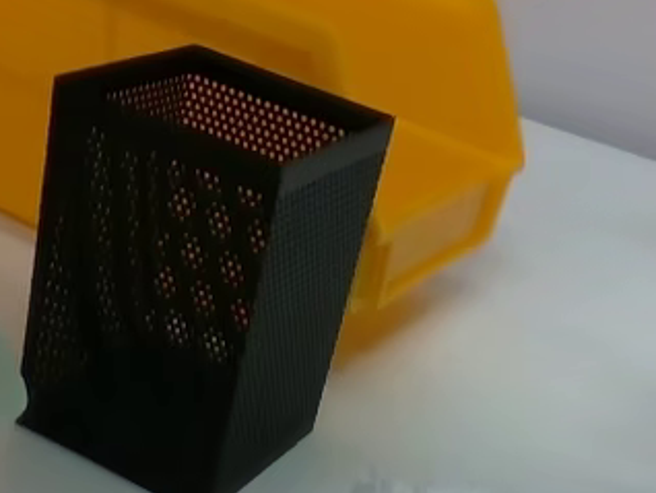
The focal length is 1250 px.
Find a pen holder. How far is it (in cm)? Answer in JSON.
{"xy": [201, 277], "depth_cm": 33.3}
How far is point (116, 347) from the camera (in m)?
0.356
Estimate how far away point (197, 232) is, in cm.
32.8
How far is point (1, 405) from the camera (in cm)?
30.2
